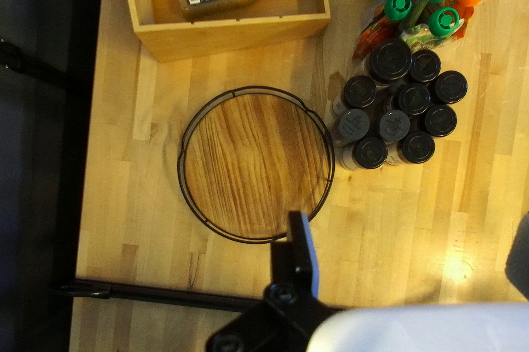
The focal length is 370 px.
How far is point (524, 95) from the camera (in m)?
0.599
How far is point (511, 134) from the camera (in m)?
0.602
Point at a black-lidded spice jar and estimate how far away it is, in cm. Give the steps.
Location: (362, 154)
Endpoints: (362, 139), (364, 168)
Span in pixels = √((364 - 362)² + (168 - 139)²) = 29 px
Actual span ≈ 3.9 cm
Depth = focal length × actual span / span in pixels = 370 × 3.9 / 29 = 49.8 cm
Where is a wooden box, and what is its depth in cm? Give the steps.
Location: (273, 21)
Endpoints: (134, 30), (323, 30)
Span in pixels = 323 - 134 = 189 px
Actual span ≈ 27.8 cm
Depth = focal length × actual span / span in pixels = 370 × 27.8 / 189 = 54.4 cm
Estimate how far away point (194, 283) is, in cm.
62.3
